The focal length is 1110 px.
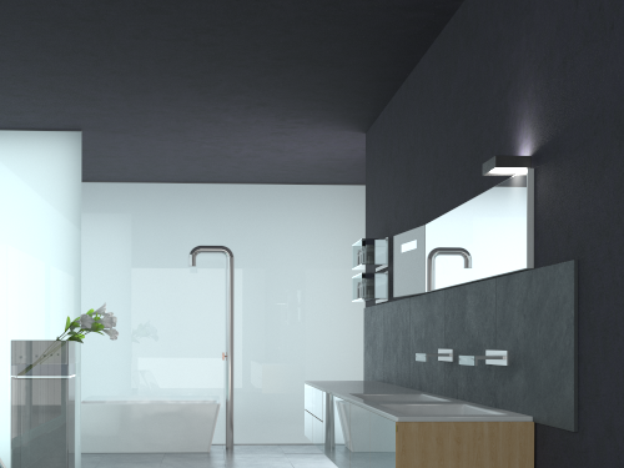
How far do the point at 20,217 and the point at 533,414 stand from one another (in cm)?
766

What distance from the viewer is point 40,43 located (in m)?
8.69

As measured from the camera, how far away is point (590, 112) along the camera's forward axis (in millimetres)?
5110

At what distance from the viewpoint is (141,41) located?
8.68 meters

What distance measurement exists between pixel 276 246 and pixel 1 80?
6.76 metres

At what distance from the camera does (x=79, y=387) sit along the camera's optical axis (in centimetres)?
1187

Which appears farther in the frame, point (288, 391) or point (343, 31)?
point (288, 391)

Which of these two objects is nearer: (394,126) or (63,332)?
(394,126)

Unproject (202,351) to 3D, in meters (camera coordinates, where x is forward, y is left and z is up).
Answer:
(15.83, 1.57, -1.69)

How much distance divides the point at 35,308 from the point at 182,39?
14.7 feet

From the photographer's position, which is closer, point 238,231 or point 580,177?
point 580,177

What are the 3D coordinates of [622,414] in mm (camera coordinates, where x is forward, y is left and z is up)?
(4595, -1290, -753)

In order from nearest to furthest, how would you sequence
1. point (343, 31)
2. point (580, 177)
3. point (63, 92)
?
1. point (580, 177)
2. point (343, 31)
3. point (63, 92)

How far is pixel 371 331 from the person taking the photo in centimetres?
1163

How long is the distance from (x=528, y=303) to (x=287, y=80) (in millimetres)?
4583

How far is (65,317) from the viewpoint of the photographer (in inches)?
470

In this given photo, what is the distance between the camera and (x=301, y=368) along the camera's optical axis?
15.9 m

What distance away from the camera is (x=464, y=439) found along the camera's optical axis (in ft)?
18.8

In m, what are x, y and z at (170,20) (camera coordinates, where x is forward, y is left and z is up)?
(8.12, 1.02, 1.53)

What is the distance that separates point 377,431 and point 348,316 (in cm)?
975

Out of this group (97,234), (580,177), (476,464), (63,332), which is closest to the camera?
(580,177)

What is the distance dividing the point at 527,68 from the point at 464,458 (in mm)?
2137

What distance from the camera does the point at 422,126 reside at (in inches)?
359
